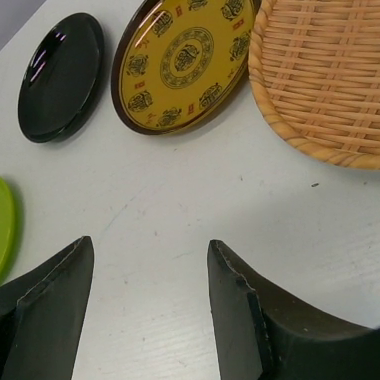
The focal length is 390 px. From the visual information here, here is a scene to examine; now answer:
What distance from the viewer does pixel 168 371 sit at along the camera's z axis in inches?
10.45

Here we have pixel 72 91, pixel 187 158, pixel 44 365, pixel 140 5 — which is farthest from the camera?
pixel 72 91

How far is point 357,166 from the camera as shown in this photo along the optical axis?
0.20 metres

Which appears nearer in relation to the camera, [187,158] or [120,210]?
[187,158]

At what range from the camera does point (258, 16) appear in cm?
26.6

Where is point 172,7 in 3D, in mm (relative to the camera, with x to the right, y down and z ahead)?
(-16, -162, 352)

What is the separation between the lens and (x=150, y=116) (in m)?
0.33

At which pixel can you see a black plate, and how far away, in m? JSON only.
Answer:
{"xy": [58, 77], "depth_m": 0.437}

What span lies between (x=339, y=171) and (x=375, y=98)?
0.142 ft

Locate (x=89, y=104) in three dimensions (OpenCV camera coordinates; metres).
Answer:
(-0.102, -0.087, 0.395)

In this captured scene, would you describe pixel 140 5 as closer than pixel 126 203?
No

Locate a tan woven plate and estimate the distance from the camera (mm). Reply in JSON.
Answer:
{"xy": [376, 60], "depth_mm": 227}

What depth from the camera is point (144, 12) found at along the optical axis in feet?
1.19

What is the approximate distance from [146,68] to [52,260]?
27.4cm

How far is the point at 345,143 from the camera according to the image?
0.22m

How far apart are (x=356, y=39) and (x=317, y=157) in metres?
0.08

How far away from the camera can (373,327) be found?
20.6 cm

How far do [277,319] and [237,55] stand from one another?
252 mm

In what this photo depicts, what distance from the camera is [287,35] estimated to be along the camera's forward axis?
0.26 metres
